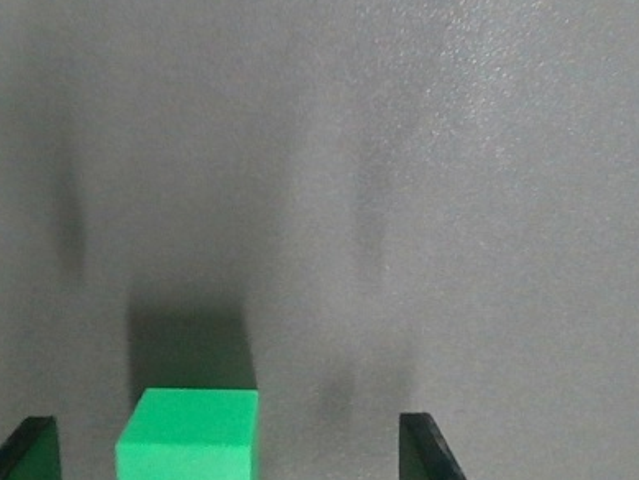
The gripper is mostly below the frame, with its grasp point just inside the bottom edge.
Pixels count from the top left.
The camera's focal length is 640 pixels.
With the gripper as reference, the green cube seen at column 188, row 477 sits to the left.
